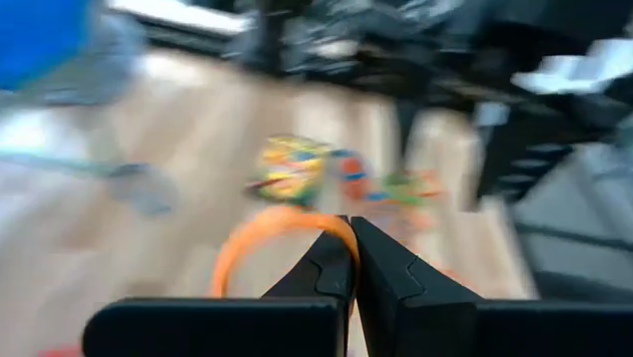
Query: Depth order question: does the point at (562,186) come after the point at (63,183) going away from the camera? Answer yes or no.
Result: Yes
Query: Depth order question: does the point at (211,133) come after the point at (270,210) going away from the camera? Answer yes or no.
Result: Yes
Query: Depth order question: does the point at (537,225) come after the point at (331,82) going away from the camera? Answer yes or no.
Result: Yes
